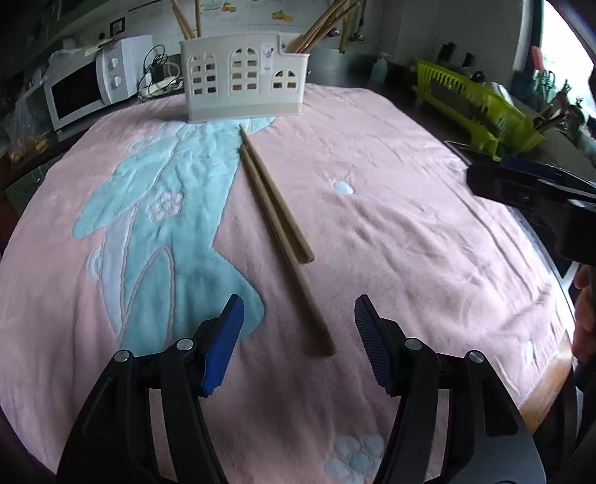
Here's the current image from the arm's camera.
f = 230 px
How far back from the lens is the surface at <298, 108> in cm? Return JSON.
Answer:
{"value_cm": 33.3}
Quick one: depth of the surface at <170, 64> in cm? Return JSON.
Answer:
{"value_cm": 58.4}
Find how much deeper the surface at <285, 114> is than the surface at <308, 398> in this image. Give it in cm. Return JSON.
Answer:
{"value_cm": 23.0}
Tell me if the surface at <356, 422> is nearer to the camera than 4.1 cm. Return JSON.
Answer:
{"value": false}
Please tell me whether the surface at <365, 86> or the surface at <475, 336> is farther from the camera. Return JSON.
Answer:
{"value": "surface at <365, 86>"}
